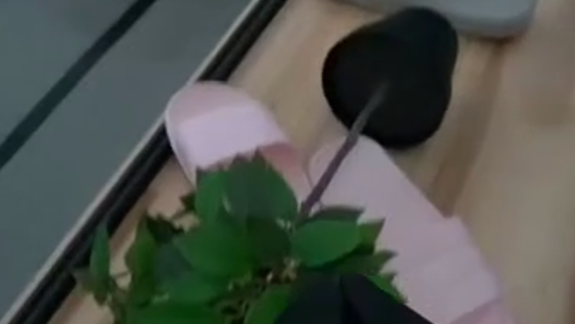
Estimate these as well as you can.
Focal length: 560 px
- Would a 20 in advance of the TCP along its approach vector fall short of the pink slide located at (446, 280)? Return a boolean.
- False
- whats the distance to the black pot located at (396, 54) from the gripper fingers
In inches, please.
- ~16.0 in
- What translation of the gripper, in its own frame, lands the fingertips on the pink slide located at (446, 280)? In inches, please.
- Right 4.2 in; down 5.5 in; forward 10.9 in
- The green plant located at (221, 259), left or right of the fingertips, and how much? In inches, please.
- Left 1.7 in
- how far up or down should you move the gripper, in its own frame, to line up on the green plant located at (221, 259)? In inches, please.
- Down 2.6 in
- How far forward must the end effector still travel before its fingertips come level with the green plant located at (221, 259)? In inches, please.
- ~6.2 in
